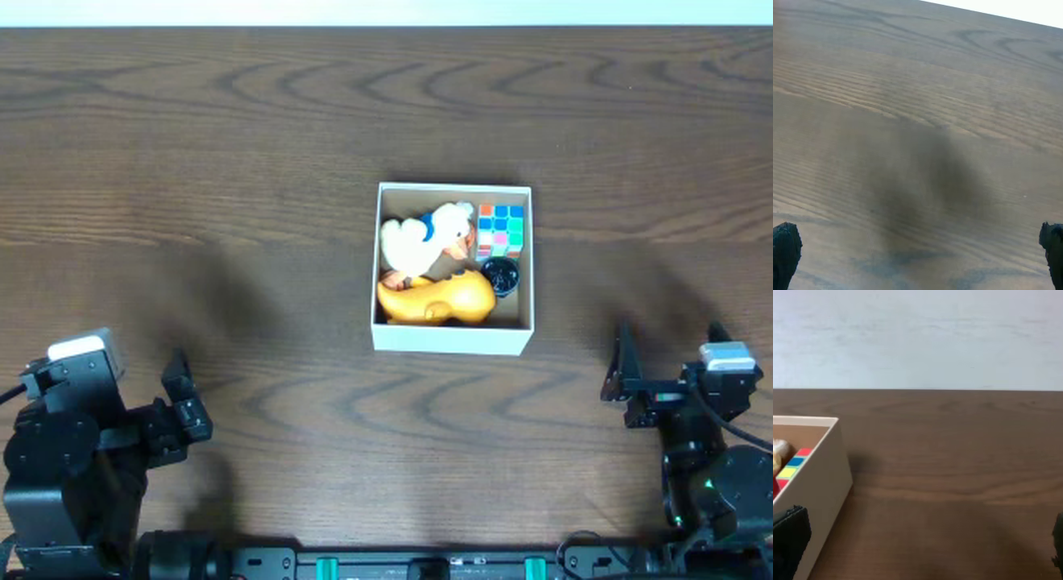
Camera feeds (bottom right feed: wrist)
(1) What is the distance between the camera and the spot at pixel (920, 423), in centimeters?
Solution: Approx. 48.5 centimeters
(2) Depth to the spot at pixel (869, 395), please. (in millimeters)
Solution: Approx. 594 millimeters
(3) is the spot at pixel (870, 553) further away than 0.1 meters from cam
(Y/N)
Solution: Y
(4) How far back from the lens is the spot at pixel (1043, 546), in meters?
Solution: Approx. 0.266 meters
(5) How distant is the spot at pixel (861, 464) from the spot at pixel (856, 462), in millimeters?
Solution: Approx. 10 millimeters
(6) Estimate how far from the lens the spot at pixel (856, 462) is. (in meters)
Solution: Approx. 0.397 meters
